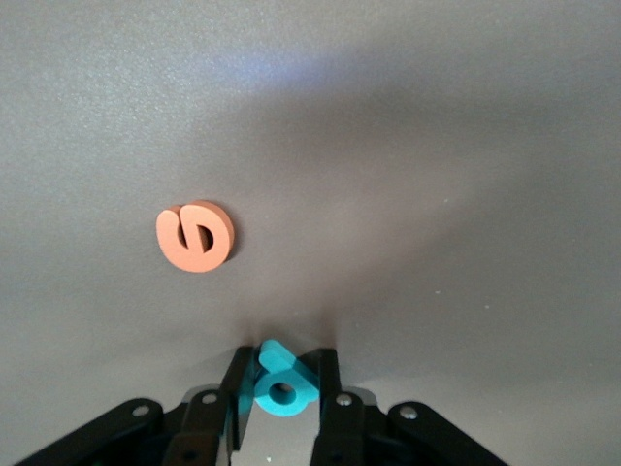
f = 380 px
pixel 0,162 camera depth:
5 inches.
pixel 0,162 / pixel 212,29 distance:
4 inches.
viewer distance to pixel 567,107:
5 inches.
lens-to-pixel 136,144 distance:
5 inches.
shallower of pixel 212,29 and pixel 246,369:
Pixel 212,29.
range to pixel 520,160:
5 inches.
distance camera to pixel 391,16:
5 inches.
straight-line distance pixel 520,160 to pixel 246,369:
5 inches.
